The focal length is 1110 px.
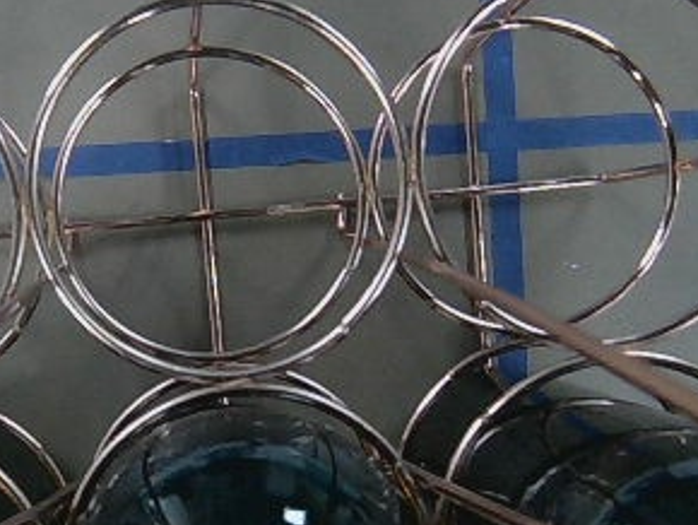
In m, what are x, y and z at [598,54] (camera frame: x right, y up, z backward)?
(0.080, 0.067, -0.381)

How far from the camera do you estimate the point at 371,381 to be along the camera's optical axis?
367 mm

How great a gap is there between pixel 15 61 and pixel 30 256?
62 mm

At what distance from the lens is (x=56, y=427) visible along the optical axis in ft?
1.160

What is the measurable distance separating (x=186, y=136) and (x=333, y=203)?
0.171 ft

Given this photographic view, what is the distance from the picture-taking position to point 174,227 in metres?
0.360

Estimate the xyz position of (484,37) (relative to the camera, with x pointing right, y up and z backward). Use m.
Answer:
(0.043, 0.072, -0.374)

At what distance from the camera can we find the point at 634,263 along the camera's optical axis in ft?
1.247

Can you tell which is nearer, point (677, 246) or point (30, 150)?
point (30, 150)

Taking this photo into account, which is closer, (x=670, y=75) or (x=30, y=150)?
(x=30, y=150)

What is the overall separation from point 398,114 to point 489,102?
31 millimetres

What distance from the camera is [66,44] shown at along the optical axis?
357 mm

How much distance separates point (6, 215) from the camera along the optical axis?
354 mm

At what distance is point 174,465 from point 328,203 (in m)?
0.171

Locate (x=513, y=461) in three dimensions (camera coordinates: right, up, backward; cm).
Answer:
(3.8, -4.6, -26.1)

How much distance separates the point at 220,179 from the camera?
362mm

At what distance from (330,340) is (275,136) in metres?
0.069

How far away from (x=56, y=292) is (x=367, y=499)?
0.593ft

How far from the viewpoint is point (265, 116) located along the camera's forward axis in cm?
36.5

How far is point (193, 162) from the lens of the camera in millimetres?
361
